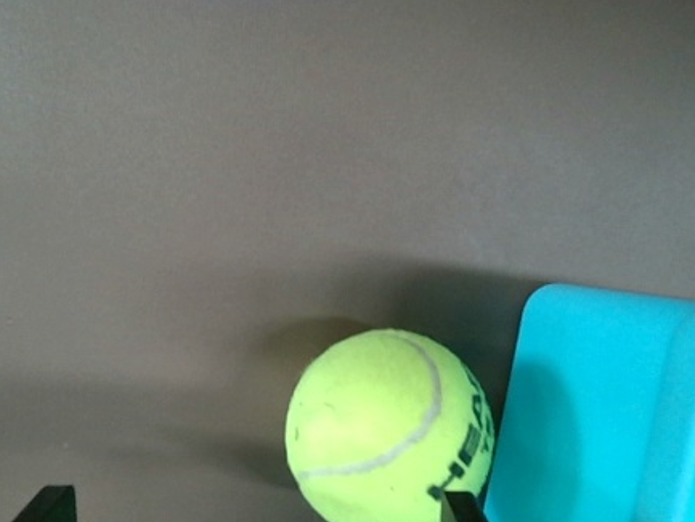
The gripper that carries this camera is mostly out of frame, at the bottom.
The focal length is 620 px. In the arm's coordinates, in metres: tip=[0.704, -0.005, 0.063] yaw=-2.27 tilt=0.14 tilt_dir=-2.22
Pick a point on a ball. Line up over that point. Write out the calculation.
Ball: at (384, 436)
Spot straight below the gripper: (247, 422)
Error right in the picture: about 0.033 m
Error up in the picture: about 0.016 m (measured parallel to the ground, though from here the point appears below the landing spot)
Picture right, in the arm's axes = (cos(yaw), sin(yaw)) = (cos(-2.27), sin(-2.27)) = (-0.644, -0.765)
Picture up, in the arm's axes = (-sin(yaw), cos(yaw)) = (0.765, -0.644)
Move = error right * picture right + error up * picture up = 0.033 * (-0.644, -0.765) + 0.016 * (0.765, -0.644) = (-0.009, -0.036) m
Goal = tip + move = (0.704, -0.005) + (-0.009, -0.036) = (0.695, -0.041) m
Distance to move = sqrt((-0.009)^2 + (-0.036)^2) = 0.037 m
Lined up before the move (within 0.02 m)? 0.037 >= 0.02, so no
